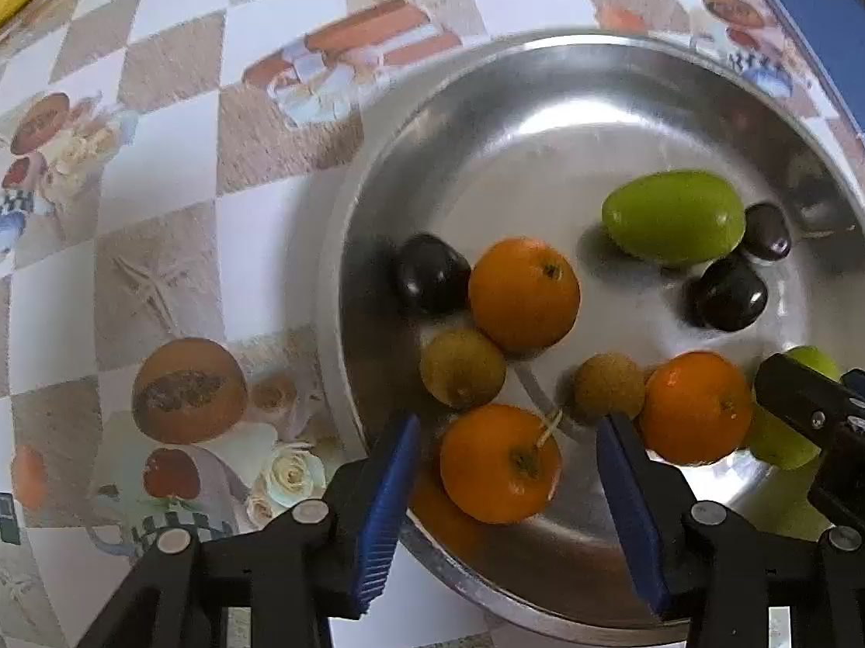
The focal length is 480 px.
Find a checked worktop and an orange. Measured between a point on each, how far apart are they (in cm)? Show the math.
Checked worktop: at (109, 182), depth ≈ 16.1 cm
Orange: at (499, 463), depth ≈ 12.7 cm
Difference across the image ≈ 20.7 cm
Depth difference = 16.1 - 12.7 = 3.4 cm
Total distance = √(difference across the image² + depth difference²) = √(20.7² + 3.4²) = 21.0 cm
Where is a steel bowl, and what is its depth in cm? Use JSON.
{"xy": [845, 182], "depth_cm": 17.9}
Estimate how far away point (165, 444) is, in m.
0.139
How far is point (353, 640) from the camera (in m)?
0.130
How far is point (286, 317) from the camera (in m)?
0.160
